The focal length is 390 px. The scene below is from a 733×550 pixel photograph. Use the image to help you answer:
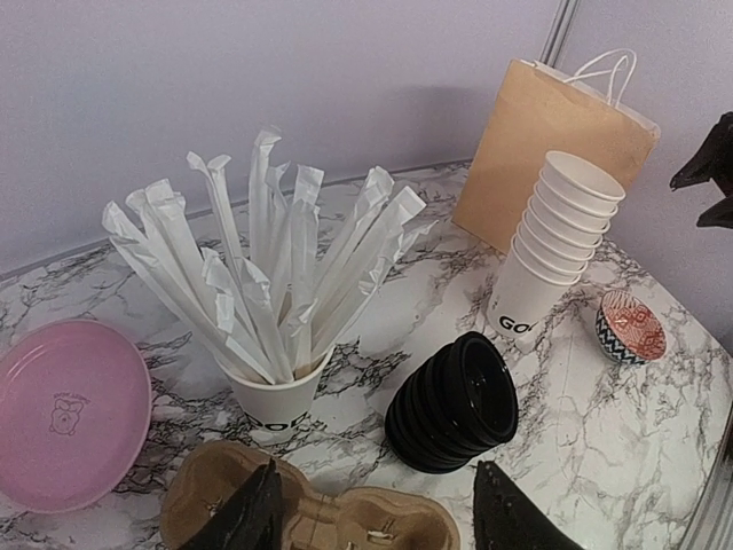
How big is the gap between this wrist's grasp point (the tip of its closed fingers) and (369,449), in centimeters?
25.1

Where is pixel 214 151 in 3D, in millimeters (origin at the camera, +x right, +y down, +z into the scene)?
(-220, -181, 483)

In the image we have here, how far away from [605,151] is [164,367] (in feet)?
1.818

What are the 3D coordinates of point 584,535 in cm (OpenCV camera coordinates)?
(20.5, 24.6, 28.2)

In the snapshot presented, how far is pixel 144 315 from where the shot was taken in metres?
0.374

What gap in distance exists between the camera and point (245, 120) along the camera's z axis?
0.479 metres

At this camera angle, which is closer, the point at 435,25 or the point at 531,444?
the point at 531,444

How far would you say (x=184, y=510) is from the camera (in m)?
0.222

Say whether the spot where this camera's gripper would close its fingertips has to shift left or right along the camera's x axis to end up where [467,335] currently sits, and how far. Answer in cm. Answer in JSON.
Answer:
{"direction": "right", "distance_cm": 7.0}

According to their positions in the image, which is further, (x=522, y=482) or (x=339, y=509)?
(x=522, y=482)

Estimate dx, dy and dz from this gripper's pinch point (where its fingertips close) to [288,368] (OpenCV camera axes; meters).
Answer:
(-0.052, -0.002, 0.129)

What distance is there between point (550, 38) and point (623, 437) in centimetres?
80.0

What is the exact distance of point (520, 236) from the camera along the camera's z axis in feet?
1.245

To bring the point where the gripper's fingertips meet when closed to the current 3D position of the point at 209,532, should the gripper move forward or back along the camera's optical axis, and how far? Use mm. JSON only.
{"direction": "back", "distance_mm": 33}

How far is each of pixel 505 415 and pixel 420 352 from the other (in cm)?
14.0

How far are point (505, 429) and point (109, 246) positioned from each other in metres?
0.506

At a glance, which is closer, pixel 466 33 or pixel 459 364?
pixel 459 364

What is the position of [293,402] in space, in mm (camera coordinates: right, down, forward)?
(-57, 86, 264)

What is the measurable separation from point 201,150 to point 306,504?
1.464 ft

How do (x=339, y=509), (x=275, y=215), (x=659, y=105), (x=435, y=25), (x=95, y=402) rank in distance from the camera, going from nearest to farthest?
1. (x=275, y=215)
2. (x=339, y=509)
3. (x=95, y=402)
4. (x=435, y=25)
5. (x=659, y=105)

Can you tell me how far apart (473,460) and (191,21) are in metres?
0.560

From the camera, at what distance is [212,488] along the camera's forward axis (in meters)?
0.254

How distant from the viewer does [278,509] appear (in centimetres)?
9.1

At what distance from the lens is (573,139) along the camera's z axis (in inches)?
16.55

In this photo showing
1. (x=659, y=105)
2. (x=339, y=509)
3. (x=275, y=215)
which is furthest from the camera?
(x=659, y=105)

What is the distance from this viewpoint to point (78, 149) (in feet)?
1.171

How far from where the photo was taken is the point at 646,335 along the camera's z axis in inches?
17.83
